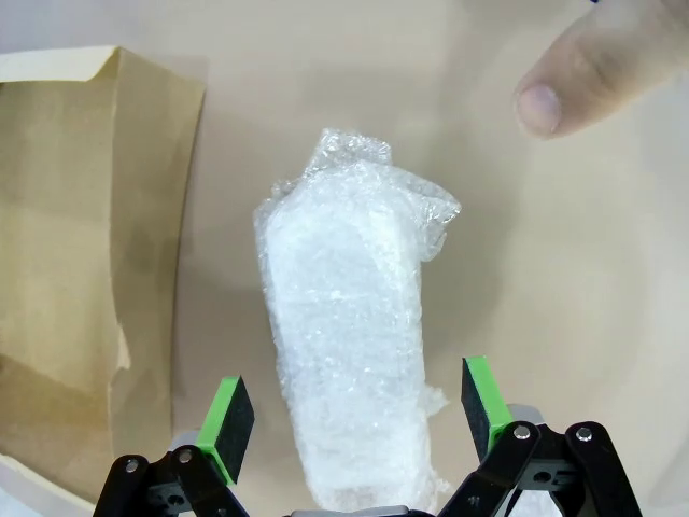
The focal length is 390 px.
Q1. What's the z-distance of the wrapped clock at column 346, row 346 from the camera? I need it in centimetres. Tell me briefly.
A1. Depth: 13.7 cm.

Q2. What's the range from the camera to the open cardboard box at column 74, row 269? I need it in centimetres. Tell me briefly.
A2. About 21.2 cm.

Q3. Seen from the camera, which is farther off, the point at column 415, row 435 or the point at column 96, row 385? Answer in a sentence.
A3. The point at column 96, row 385 is further away.

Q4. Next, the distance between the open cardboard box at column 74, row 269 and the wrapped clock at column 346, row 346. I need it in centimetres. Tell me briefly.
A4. Straight line: 19.5 cm.

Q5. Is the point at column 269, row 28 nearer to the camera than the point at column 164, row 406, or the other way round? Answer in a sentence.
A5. The point at column 269, row 28 is in front.

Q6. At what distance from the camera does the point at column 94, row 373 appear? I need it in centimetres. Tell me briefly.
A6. Looks like 23.2 cm.

